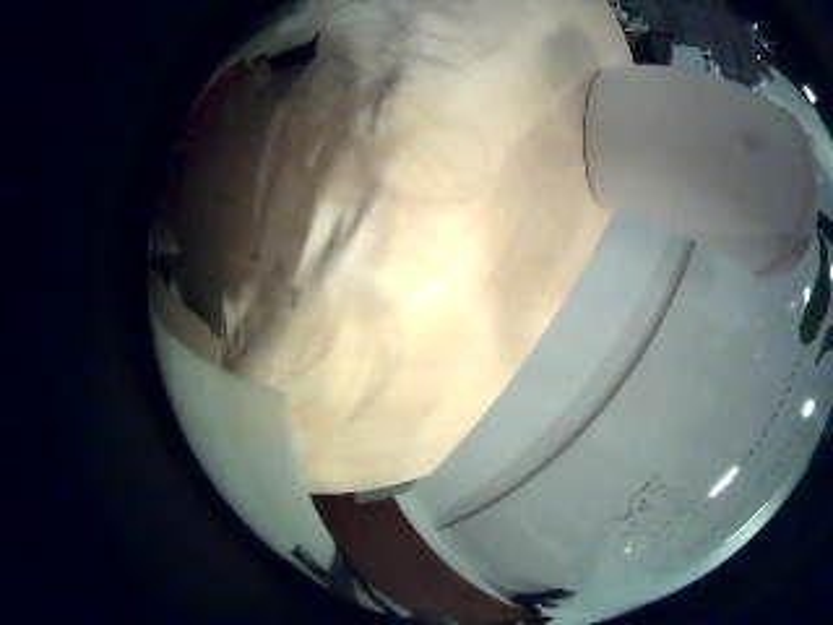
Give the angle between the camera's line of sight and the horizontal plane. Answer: 50 deg
